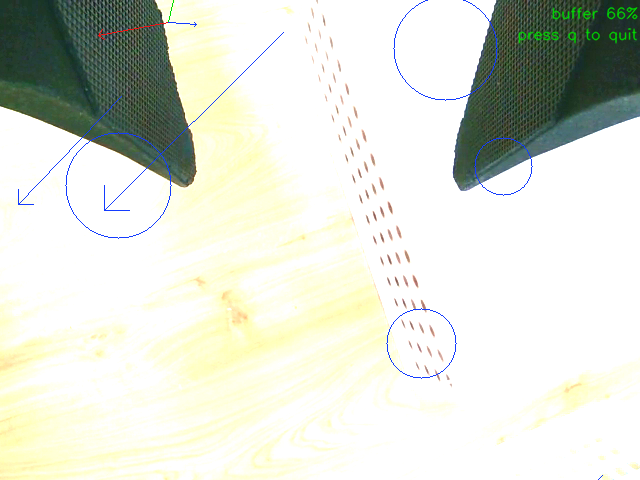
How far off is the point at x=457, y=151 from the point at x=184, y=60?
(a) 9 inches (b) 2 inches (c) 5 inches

a

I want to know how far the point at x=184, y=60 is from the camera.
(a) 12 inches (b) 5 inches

a

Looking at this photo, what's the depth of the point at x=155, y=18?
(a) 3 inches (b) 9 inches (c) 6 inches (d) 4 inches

d

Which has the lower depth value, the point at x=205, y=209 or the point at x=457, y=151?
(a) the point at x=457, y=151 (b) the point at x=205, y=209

a

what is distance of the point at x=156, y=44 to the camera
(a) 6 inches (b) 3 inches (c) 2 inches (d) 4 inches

d

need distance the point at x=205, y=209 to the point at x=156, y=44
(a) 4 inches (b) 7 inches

b

